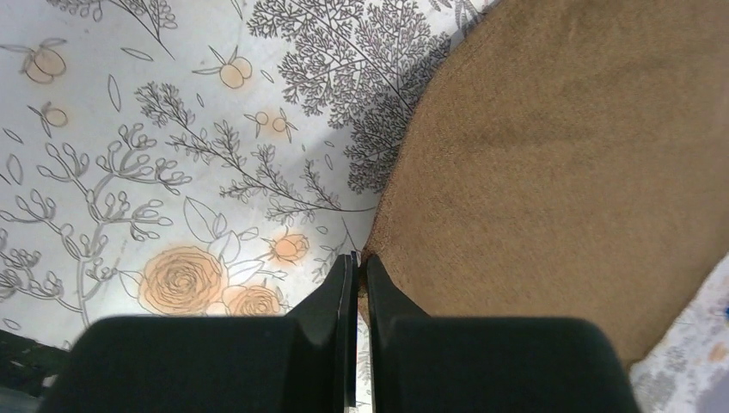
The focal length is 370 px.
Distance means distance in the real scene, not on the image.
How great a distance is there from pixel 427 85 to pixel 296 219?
0.107 m

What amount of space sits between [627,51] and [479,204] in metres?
0.154

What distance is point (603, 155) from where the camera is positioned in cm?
28.6

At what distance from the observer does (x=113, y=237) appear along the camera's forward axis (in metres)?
0.166

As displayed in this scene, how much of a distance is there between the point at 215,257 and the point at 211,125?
67 mm

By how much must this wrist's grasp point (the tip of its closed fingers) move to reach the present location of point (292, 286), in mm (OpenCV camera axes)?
(-41, 25, 65)

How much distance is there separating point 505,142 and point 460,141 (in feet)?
0.121

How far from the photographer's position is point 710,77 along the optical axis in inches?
12.13

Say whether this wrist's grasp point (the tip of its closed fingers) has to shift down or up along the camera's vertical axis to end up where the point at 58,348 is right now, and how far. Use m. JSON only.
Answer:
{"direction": "down", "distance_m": 0.046}

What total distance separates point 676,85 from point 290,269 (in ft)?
1.088

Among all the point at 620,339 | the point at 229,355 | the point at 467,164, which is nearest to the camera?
the point at 229,355

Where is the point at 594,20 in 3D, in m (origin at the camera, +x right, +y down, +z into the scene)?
(0.151, -0.126, 0.241)

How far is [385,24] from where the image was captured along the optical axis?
0.191 m

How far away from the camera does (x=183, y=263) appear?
0.602 ft

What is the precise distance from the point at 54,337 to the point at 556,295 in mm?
346

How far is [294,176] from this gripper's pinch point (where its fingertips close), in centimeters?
6.8

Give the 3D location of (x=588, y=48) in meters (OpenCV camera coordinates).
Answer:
(0.149, -0.108, 0.245)

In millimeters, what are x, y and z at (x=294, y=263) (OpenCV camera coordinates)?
(-41, 30, 210)

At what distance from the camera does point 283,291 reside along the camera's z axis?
21.3 cm

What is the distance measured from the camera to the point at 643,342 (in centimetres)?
43.8

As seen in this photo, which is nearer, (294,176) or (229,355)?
(229,355)

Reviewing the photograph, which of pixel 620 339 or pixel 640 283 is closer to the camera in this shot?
pixel 640 283

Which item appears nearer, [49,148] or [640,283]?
[49,148]

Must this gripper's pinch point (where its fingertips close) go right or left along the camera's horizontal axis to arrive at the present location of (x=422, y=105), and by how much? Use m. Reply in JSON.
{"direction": "right", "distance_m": 0.034}

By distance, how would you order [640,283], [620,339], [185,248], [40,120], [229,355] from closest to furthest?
1. [229,355]
2. [40,120]
3. [185,248]
4. [640,283]
5. [620,339]

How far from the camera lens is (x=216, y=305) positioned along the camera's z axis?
0.197m

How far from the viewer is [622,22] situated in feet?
0.823
